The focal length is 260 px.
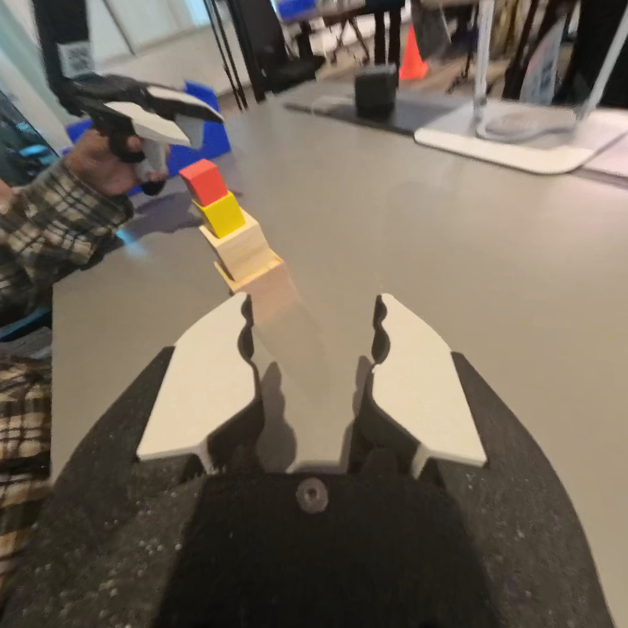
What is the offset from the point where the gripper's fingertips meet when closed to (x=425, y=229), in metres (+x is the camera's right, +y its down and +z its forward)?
(0.124, -0.084, 0.150)

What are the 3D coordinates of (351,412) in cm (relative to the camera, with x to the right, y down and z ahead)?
(2.7, 7.2, 19.1)

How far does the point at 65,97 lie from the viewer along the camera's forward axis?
0.971 feet

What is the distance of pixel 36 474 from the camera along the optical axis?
0.241m

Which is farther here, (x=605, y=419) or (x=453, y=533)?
(x=605, y=419)

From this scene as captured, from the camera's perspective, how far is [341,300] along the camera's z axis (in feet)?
0.842

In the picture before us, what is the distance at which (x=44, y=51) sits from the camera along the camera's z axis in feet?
0.875

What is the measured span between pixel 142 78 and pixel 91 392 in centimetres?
519.0

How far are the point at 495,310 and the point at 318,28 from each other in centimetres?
386.3

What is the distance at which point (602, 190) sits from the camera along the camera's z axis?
274mm

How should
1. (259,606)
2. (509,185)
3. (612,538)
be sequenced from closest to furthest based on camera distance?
(259,606) → (612,538) → (509,185)

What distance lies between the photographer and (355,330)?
23.3 centimetres

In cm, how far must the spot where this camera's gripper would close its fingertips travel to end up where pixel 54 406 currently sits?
28.3

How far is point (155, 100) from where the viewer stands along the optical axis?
1.019 feet

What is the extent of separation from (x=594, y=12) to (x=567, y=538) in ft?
3.953

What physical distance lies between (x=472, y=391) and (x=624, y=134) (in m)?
0.484

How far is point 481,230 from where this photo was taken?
0.275 meters

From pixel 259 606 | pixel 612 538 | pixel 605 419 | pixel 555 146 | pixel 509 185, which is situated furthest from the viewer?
pixel 555 146

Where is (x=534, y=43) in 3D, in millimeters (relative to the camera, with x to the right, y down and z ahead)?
(1056, -1291, 1259)

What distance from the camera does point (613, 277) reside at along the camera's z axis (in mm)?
213

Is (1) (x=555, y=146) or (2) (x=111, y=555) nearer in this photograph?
(2) (x=111, y=555)

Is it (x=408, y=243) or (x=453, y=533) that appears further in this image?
(x=408, y=243)

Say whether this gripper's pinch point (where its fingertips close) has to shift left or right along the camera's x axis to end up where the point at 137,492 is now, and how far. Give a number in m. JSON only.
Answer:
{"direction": "left", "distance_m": 0.035}

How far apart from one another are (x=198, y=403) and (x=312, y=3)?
11.338 ft

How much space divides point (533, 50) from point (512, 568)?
198.5 cm

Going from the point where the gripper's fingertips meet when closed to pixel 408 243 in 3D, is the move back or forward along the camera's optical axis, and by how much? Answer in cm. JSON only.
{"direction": "forward", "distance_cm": 14.3}

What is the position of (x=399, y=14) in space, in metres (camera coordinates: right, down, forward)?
(0.590, -2.056, 1.809)
